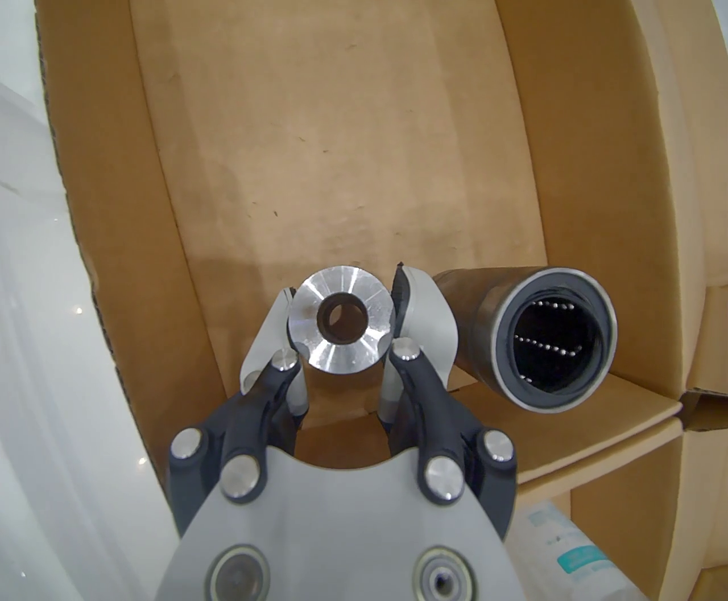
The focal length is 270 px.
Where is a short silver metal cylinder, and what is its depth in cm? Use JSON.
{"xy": [537, 332], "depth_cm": 10.8}
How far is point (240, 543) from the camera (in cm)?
4.7
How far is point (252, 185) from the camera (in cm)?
14.1
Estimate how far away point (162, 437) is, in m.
0.087
